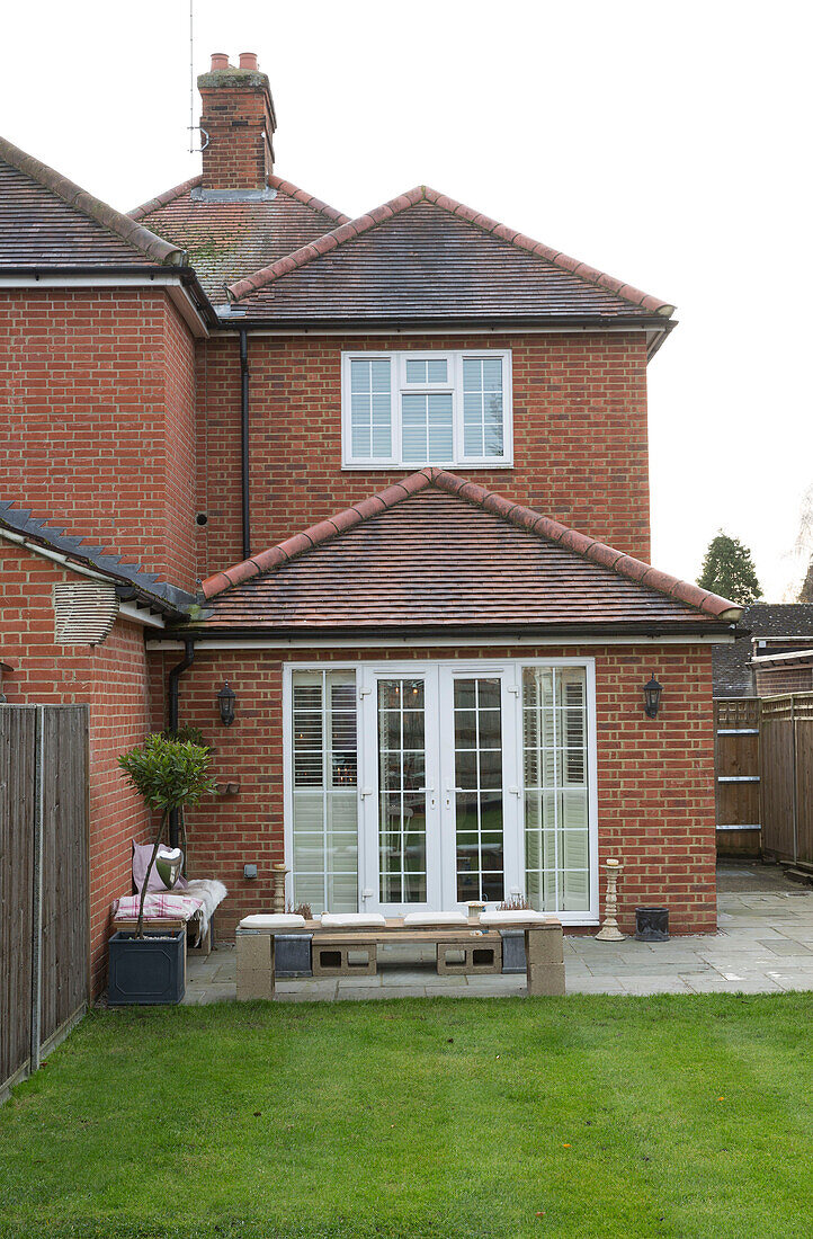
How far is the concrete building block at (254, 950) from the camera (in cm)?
807.8
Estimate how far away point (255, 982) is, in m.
8.086
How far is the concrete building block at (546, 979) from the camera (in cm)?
811.7
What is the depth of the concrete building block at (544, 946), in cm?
814.1
